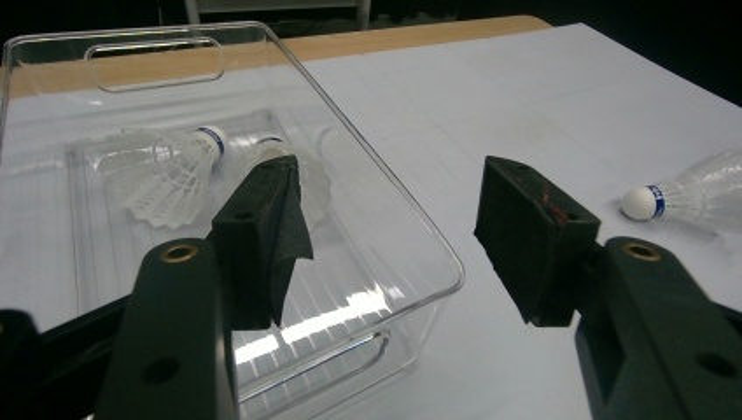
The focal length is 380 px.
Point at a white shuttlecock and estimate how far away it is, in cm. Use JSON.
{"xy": [156, 163], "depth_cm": 24.2}
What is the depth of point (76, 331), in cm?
6.5
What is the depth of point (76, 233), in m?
0.227
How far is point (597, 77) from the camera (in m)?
0.486
